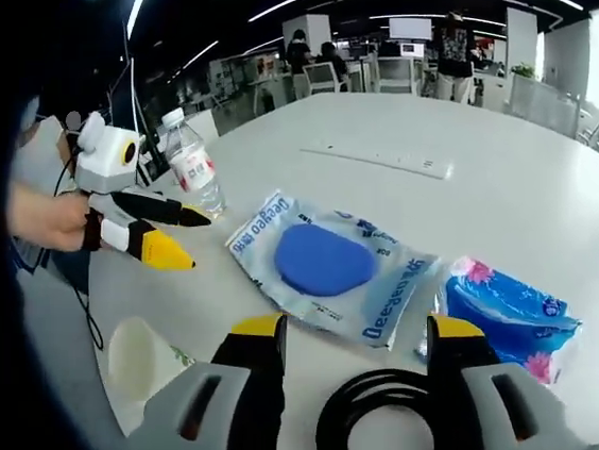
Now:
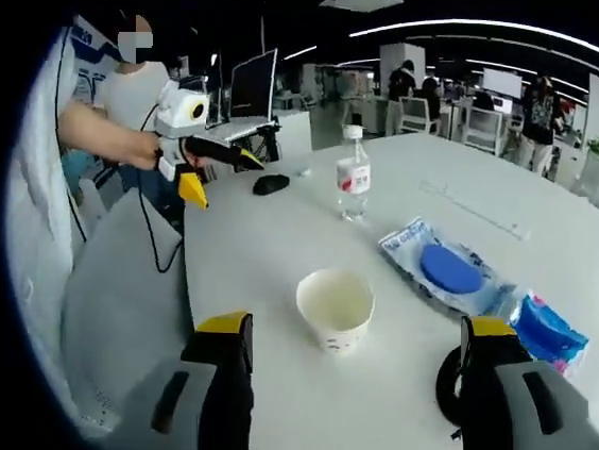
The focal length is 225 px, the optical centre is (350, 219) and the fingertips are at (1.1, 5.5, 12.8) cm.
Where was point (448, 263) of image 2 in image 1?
[317, 248]
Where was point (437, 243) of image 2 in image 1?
[304, 221]
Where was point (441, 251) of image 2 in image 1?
[307, 233]
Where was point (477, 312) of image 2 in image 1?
[363, 324]
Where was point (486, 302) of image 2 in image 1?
[384, 299]
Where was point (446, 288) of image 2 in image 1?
[310, 292]
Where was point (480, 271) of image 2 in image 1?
[372, 247]
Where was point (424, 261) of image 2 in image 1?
[278, 256]
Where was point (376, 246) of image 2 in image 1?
[225, 250]
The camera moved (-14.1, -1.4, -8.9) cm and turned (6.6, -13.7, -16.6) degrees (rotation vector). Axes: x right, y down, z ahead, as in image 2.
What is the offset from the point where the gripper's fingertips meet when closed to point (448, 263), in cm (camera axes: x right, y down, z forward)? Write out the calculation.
Same point in image 1: (317, 248)
Lens distortion: too large to triangulate
Estimated depth ~ 31.2 cm
Right of the camera ~ 14.8 cm
Down from the camera ~ 6.6 cm
Offset = (right, down, depth) - fingertips = (14.8, 6.6, 31.2) - (1.1, 5.5, 12.8) = (13.7, 1.1, 18.4) cm
Between the fingers? no
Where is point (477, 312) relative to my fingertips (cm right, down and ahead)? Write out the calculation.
Same point in image 1: (363, 324)
Lens distortion: too large to triangulate
Estimated depth ~ 23.3 cm
Right of the camera ~ 16.0 cm
Down from the camera ~ 11.7 cm
Offset = (right, down, depth) - fingertips = (16.0, 11.7, 23.3) - (1.1, 5.5, 12.8) = (14.9, 6.2, 10.5) cm
Between the fingers? no
